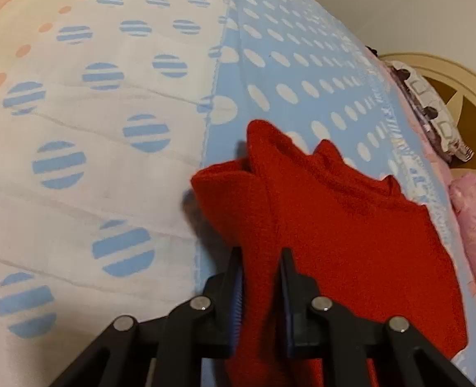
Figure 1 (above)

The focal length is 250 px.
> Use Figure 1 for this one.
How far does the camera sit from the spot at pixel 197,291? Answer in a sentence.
From where the picture was taken, the spot at pixel 197,291 is about 12.1 centimetres away.
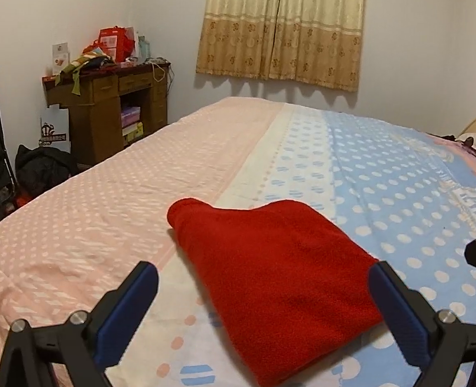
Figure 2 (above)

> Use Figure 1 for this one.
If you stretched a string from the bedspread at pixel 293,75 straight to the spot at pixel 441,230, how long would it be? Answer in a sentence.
The segment joining the bedspread at pixel 293,75 and the spot at pixel 441,230 has a length of 47.4 centimetres.
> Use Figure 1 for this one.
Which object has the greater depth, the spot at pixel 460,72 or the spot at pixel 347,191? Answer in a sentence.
In terms of distance to the camera, between the spot at pixel 460,72 and the spot at pixel 347,191 the larger belongs to the spot at pixel 460,72.
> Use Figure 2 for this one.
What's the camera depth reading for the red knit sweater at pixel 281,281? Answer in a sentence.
The depth of the red knit sweater at pixel 281,281 is 21.3 centimetres.
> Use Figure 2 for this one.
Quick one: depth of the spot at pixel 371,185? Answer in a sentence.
The spot at pixel 371,185 lies at roughly 54.3 centimetres from the camera.
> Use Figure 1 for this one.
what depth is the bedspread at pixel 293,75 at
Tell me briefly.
The depth of the bedspread at pixel 293,75 is 29.1 centimetres.
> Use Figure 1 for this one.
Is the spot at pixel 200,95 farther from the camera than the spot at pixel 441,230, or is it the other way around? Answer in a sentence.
Between the spot at pixel 200,95 and the spot at pixel 441,230, the one lying at greater depth is the spot at pixel 441,230.
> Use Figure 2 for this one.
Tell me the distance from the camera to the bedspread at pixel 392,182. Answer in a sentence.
From where the picture was taken, the bedspread at pixel 392,182 is about 56.3 centimetres away.
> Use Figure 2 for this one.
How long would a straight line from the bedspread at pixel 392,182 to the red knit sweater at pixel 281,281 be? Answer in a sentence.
Taking depth into account, the bedspread at pixel 392,182 and the red knit sweater at pixel 281,281 are 51.3 centimetres apart.
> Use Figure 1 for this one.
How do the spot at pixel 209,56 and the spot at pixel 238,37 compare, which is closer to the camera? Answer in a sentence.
Of the spot at pixel 209,56 and the spot at pixel 238,37, the shallower in depth is the spot at pixel 209,56.
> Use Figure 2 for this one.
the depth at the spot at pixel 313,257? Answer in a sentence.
Looking through the camera, the spot at pixel 313,257 is about 24.2 centimetres away.
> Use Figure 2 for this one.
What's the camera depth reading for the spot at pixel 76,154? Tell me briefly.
The depth of the spot at pixel 76,154 is 162.0 centimetres.
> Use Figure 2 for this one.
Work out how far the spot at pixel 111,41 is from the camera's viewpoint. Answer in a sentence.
Looking through the camera, the spot at pixel 111,41 is about 176.5 centimetres away.
